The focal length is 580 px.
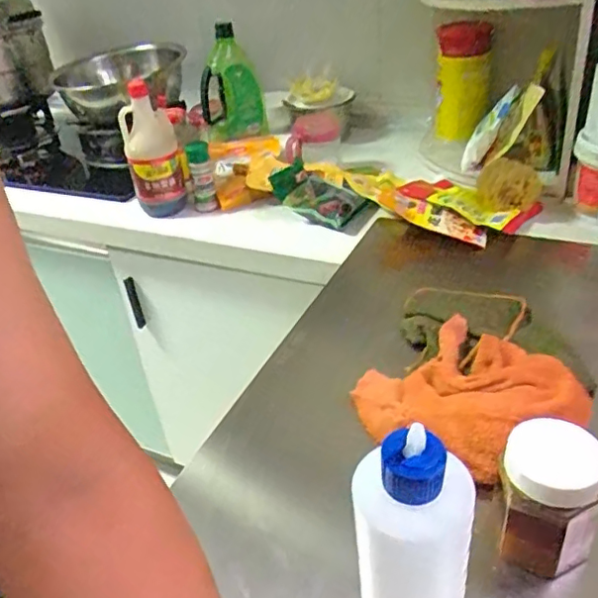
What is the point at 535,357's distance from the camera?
555mm

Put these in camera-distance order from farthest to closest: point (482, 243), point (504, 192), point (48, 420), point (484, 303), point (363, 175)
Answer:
point (363, 175)
point (504, 192)
point (482, 243)
point (484, 303)
point (48, 420)

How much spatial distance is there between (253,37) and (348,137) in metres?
0.286

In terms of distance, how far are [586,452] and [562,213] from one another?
2.044 feet

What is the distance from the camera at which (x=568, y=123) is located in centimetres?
87.9

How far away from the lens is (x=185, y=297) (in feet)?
3.456

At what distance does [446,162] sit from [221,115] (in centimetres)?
43.3

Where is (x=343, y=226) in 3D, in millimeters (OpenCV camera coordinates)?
(69, -114, 909)

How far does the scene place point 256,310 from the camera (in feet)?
3.225

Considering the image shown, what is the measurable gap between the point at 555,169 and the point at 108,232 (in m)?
0.746

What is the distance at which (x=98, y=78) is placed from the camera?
119.0 cm

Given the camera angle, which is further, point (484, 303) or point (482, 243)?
point (482, 243)

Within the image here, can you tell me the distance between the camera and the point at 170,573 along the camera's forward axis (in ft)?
0.956

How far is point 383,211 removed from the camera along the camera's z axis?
0.947m

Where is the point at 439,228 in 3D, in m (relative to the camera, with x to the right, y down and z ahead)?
(0.204, -0.103, 0.850)

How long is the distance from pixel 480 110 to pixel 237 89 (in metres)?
0.493

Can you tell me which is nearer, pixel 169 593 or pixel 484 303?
pixel 169 593

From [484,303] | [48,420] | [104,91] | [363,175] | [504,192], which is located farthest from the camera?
[104,91]

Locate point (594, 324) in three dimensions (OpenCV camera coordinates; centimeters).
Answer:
(48.1, 4.1, 94.9)

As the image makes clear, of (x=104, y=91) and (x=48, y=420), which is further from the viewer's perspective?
(x=104, y=91)

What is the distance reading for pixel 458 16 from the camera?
1.053m

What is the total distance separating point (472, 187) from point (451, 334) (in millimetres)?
398

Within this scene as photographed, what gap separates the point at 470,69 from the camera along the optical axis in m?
1.067
